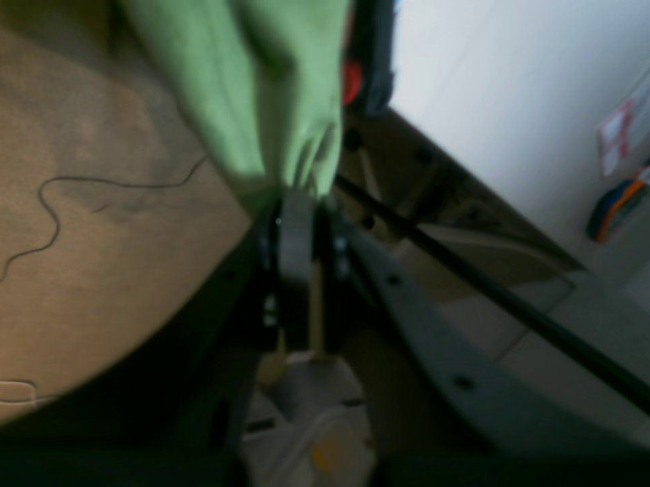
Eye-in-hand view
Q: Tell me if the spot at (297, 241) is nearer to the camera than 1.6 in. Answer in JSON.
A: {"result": false}
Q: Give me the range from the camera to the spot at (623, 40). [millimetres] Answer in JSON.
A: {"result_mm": 409}
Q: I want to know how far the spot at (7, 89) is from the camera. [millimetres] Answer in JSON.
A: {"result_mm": 710}
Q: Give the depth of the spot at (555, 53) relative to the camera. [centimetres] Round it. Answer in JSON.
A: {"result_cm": 35}
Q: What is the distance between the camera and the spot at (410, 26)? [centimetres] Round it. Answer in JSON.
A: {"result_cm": 25}
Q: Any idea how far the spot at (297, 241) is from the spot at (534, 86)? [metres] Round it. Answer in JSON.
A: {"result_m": 0.37}
